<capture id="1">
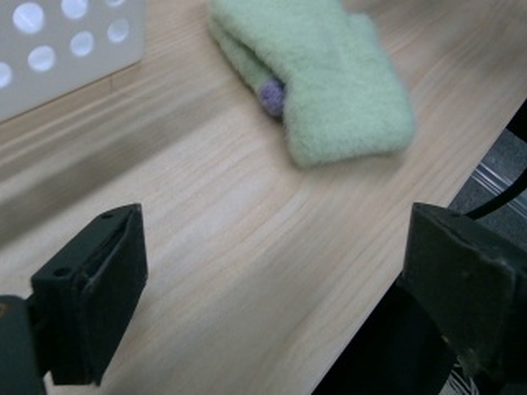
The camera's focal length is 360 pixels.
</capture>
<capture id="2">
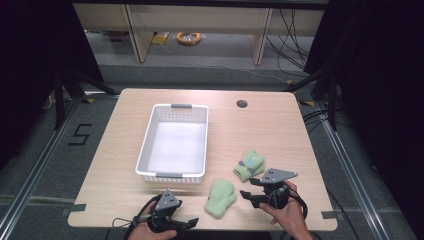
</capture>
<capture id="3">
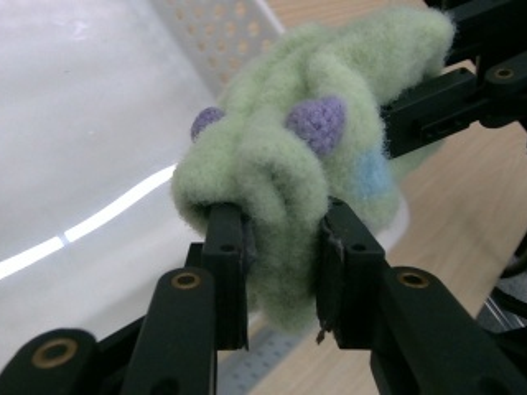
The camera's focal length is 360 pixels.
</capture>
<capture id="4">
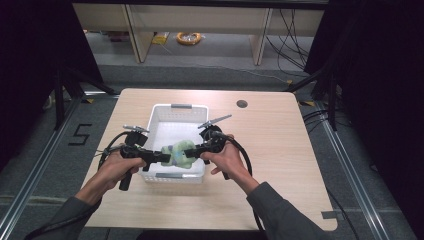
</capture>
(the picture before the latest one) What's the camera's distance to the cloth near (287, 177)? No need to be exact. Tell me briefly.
Roughly 81 mm from the viewpoint.
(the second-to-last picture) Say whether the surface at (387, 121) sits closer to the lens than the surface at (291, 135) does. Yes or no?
No.
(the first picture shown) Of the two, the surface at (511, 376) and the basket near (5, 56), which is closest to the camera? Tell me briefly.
The surface at (511, 376), I think.
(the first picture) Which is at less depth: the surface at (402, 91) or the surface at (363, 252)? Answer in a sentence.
The surface at (363, 252) is nearer.
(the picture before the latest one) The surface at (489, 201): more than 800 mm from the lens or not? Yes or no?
No.
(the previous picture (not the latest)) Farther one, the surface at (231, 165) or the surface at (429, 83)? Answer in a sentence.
That would be the surface at (429, 83).
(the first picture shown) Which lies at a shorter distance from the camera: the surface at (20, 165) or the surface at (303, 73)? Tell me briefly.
The surface at (20, 165).
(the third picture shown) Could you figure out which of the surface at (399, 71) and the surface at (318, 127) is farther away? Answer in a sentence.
The more distant is the surface at (399, 71).
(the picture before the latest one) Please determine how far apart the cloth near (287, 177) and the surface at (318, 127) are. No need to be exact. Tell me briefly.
Somewhere around 14 mm.
